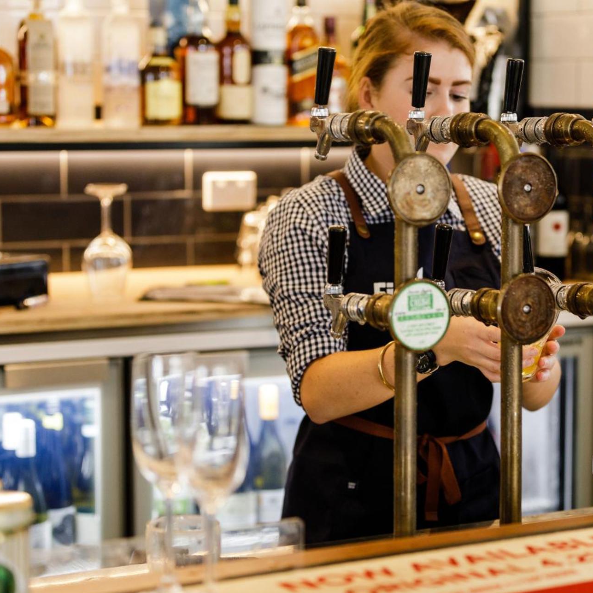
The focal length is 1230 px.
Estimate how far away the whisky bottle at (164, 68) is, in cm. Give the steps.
Edges: (159, 24), (162, 125)
Physical span ~ 27.7 cm
Span in pixels = sqrt((162 - 159)**2 + (125 - 24)**2) = 101 px
Distance = focal length * physical span / span in pixels = 1230 * 27.7 / 101 = 337.3 cm
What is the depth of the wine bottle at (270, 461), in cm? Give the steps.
Edges: (271, 382), (267, 521)
Physical span ~ 38.0 cm
Span in pixels = sqrt((271 - 267)**2 + (521 - 382)**2) = 139 px
Distance = focal length * physical span / span in pixels = 1230 * 38.0 / 139 = 336.3 cm
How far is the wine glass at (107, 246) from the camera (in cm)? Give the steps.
Edges: (106, 183), (106, 301)
Physical span ~ 30.8 cm
Span in pixels = 301 - 183 = 118 px
Distance = focal length * physical span / span in pixels = 1230 * 30.8 / 118 = 321.1 cm
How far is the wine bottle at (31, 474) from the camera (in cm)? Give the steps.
Edges: (19, 416), (40, 549)
Physical span ~ 33.2 cm
Span in pixels = sqrt((40 - 19)**2 + (549 - 416)**2) = 135 px
Distance = focal length * physical span / span in pixels = 1230 * 33.2 / 135 = 302.5 cm
